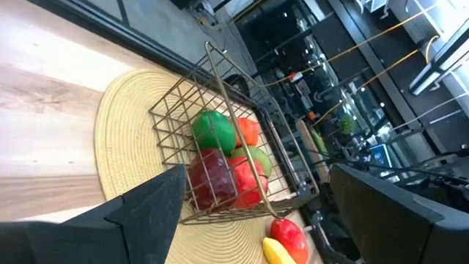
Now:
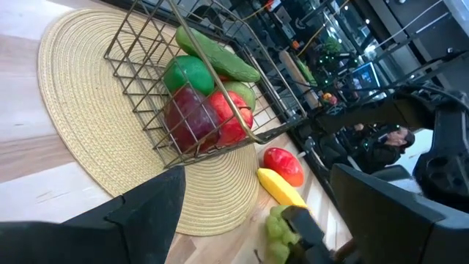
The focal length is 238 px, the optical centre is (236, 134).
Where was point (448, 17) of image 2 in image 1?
[461, 114]
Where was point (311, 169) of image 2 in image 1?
[316, 247]
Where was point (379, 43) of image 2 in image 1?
[394, 127]
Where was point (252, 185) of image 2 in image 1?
[256, 254]
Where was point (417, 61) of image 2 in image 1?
[431, 150]
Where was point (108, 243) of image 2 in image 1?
on the gripper
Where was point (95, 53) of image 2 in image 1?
[142, 106]
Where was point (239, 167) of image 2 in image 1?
[246, 234]
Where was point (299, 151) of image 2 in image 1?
[305, 224]
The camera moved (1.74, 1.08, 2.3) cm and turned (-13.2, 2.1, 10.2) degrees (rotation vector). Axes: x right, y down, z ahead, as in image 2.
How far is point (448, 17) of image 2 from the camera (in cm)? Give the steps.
Same point in image 1: (461, 114)
Lens distortion: small
With the camera's turn undone = (461, 114) rotated by (13.2, -2.1, -10.2) degrees = (447, 17)
Parallax in x = 447 − 448 = -1 px, too small to triangulate
Depth by eye ≈ 311.1 cm
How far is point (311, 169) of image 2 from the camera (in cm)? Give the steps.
Same point in image 1: (316, 247)
Lens distortion: small
With the camera's turn undone = (316, 247) rotated by (13.2, -2.1, -10.2) degrees = (314, 171)
Parallax in x = 314 − 311 = 3 px, too small to triangulate
Depth by eye ≈ 74.7 cm
